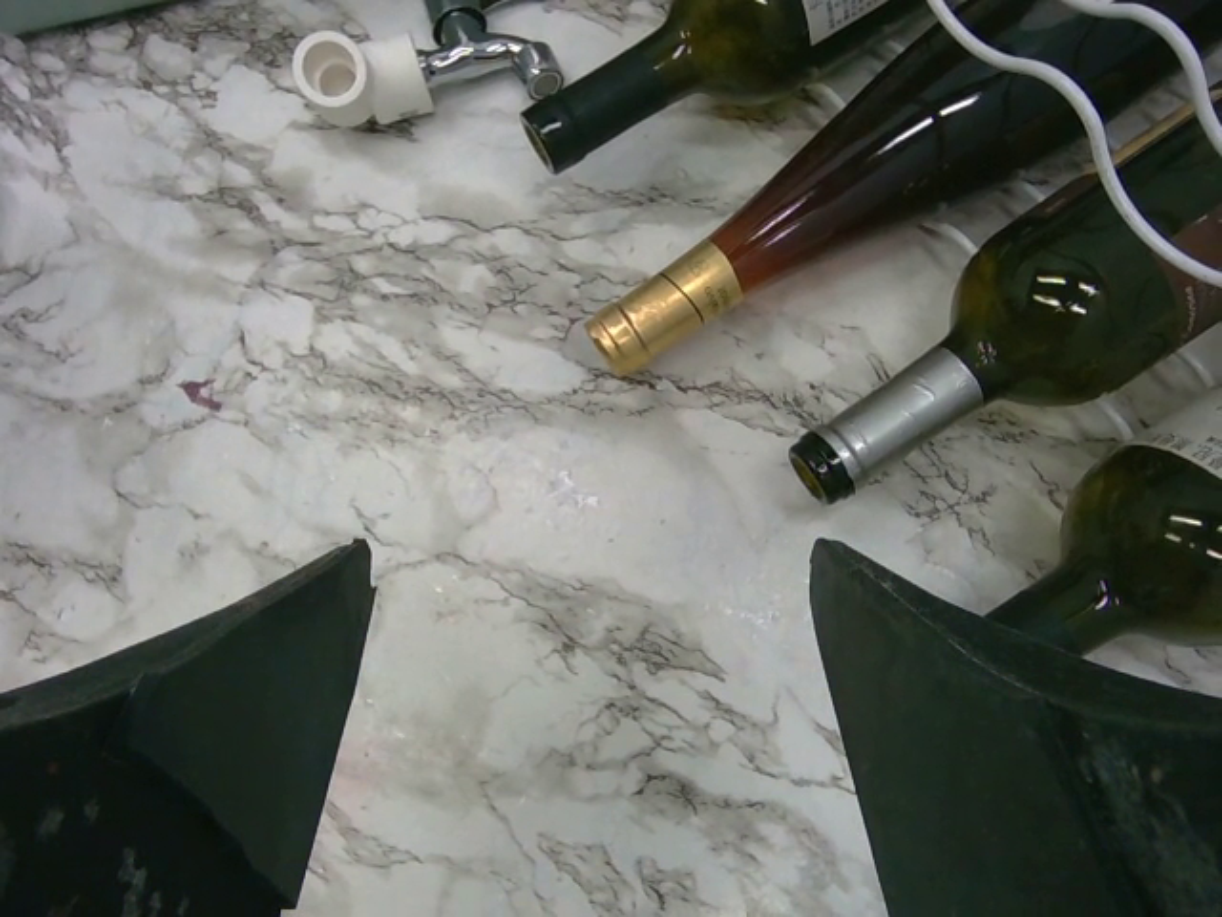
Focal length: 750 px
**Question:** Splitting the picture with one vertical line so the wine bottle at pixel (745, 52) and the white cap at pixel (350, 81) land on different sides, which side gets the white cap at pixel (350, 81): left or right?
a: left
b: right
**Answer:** a

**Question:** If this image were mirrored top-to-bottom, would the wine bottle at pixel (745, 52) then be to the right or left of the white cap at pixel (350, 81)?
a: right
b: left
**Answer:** a

